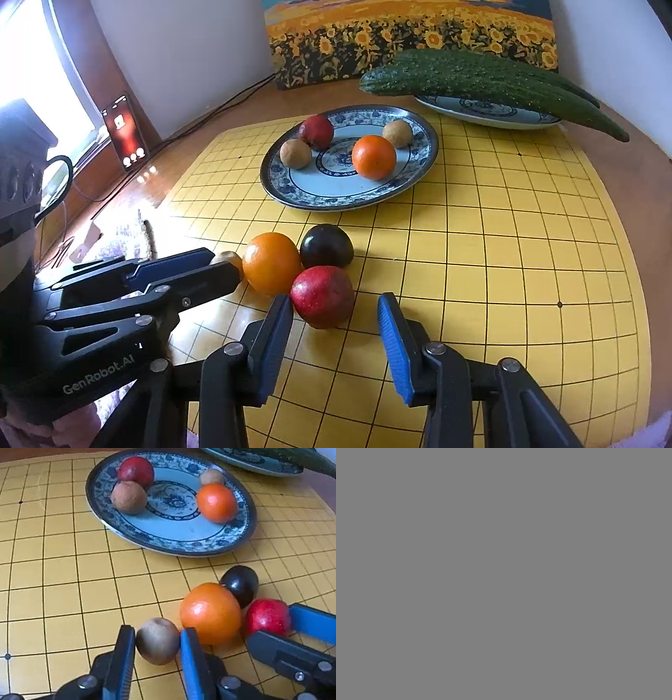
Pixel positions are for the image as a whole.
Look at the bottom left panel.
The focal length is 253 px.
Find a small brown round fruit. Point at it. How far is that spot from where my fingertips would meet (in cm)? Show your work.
Where the fingertips would meet: pixel (154, 633), depth ≈ 13.1 cm
Small brown round fruit: pixel (158, 640), depth ≈ 11.6 cm
Ahead = object depth − fingertip depth = 11.6 − 13.1 = -1.5 cm
Right of the fingertips ≈ 0.2 cm
Down from the fingertips ≈ -0.1 cm
Distance = √(ahead² + right² + down²) = √((-1.5)² + 0.2² + (-0.1)²) = 1.5 cm
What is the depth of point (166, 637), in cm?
11.6
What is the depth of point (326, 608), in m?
0.177
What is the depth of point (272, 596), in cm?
17.5
